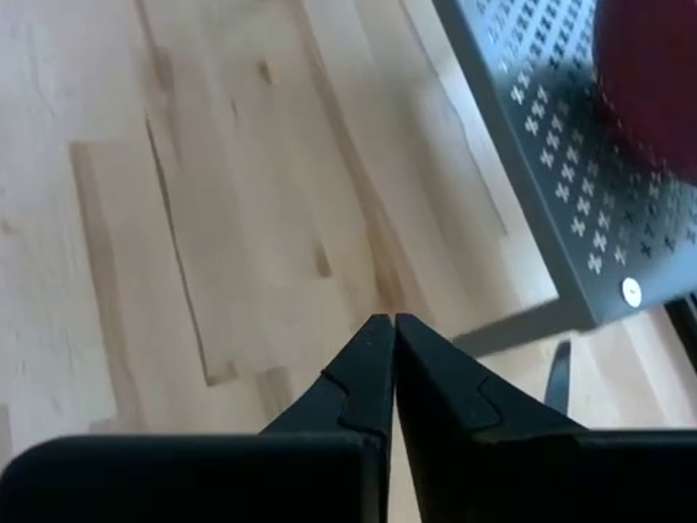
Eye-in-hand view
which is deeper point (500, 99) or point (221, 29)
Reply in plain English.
Probably point (221, 29).
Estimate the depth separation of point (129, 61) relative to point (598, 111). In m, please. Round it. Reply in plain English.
Point (129, 61) is 0.08 m farther back.
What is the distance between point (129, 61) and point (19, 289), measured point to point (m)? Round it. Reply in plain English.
It's about 0.16 m.
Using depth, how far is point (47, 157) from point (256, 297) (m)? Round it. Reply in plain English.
Around 0.14 m, point to point.
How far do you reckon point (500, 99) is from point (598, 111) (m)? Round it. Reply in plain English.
Somewhere around 0.06 m.
